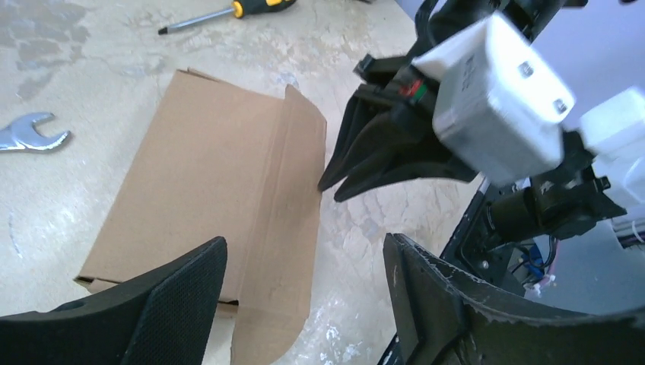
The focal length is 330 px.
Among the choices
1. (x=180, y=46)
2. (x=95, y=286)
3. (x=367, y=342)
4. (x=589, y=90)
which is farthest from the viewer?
(x=589, y=90)

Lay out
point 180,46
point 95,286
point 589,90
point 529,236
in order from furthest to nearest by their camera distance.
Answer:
1. point 589,90
2. point 529,236
3. point 180,46
4. point 95,286

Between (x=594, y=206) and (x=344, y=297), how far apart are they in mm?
271

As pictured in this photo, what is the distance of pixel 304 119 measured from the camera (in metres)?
0.290

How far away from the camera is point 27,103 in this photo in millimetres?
253

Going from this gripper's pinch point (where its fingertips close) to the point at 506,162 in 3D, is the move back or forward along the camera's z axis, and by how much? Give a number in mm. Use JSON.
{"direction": "back", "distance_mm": 31}

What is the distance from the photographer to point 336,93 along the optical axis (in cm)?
42.5

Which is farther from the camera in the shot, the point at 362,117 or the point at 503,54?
the point at 362,117

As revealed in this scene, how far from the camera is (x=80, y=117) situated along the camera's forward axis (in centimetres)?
26.7

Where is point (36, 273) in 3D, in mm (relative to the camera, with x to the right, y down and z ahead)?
(-194, 59, 215)

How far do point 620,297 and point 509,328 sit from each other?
684 mm

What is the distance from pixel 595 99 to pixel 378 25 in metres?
0.397

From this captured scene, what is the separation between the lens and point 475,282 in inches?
3.70

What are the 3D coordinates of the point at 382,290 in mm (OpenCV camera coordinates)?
(56, 108, 335)

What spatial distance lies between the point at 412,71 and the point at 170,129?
0.587 feet

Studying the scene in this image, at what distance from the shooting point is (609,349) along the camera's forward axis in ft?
0.119

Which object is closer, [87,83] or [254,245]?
[254,245]

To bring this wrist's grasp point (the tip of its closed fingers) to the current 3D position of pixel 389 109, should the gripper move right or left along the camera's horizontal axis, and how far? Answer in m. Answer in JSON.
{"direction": "right", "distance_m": 0.041}

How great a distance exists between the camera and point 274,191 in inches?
9.68

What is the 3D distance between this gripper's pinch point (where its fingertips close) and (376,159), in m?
0.091

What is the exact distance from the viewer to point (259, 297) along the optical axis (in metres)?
0.208

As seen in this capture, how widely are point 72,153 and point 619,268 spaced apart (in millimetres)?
802

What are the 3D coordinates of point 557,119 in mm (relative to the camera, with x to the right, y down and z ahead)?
(75, -22, 106)

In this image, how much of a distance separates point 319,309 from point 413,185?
8.07 inches

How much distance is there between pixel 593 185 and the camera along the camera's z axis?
1.063 feet

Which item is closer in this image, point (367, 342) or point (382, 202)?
point (367, 342)

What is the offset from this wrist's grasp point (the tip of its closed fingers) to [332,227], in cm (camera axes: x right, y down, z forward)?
(1.3, 2.0, 19.1)
